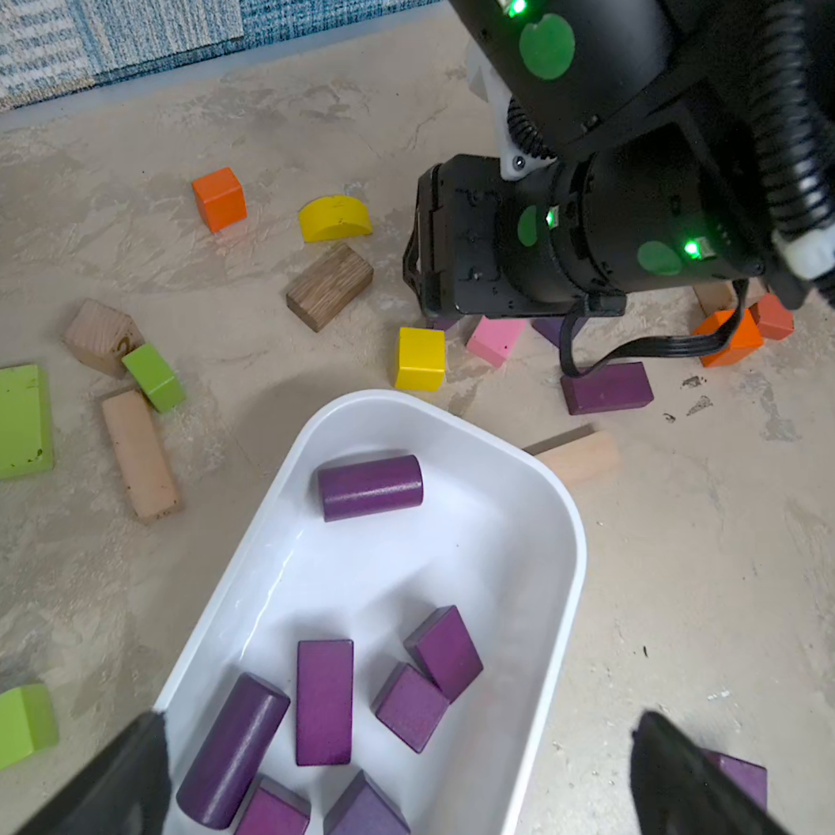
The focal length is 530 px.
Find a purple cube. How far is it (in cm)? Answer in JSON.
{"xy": [273, 825], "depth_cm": 24.3}
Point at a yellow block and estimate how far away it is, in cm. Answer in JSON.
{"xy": [336, 216], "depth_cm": 38.3}
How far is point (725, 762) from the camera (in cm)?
28.4
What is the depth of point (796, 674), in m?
0.332
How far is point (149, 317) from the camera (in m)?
0.353
